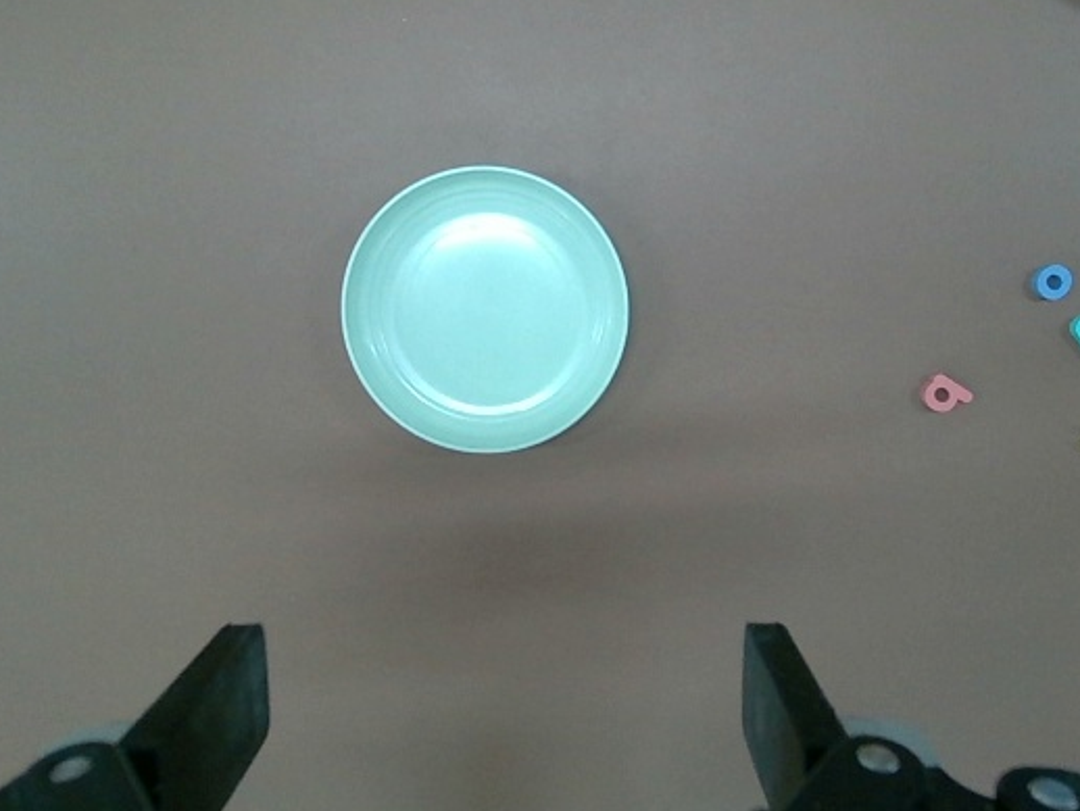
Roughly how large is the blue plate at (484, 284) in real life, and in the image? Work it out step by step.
Actual span ~ 19.5 cm
Edge pixels: (485, 167), (485, 451)
Span in the image = 451 - 167 = 284 px
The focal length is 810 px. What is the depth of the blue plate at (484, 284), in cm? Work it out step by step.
Distance from the camera = focal length * actual span / span in the image = 810 * 19.5 / 284 = 55.6 cm
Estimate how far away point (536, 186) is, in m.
0.547
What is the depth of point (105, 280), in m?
0.577
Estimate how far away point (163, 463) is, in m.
0.591
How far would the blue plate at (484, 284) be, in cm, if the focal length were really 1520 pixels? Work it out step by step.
Distance from the camera = focal length * actual span / span in the image = 1520 * 19.5 / 284 = 104.4 cm
